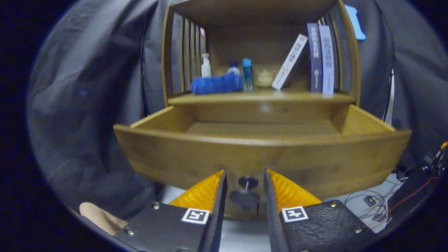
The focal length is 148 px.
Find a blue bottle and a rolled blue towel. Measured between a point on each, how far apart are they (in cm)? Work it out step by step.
Blue bottle: at (247, 75), depth ≈ 58.7 cm
Rolled blue towel: at (216, 84), depth ≈ 44.3 cm
Offset in the image plane ≈ 12.7 cm
Depth offset = 58.7 - 44.3 = 14.4 cm
Straight-line distance = sqrt(offset in the image plane^2 + depth offset^2) = sqrt(12.7^2 + 14.4^2) = 19.2 cm
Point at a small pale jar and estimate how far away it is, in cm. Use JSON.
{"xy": [265, 78], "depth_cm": 56.1}
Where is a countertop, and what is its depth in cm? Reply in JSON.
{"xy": [265, 97], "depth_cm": 36.2}
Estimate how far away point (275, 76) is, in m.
0.653
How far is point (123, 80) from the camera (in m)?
0.514
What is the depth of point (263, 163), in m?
0.153
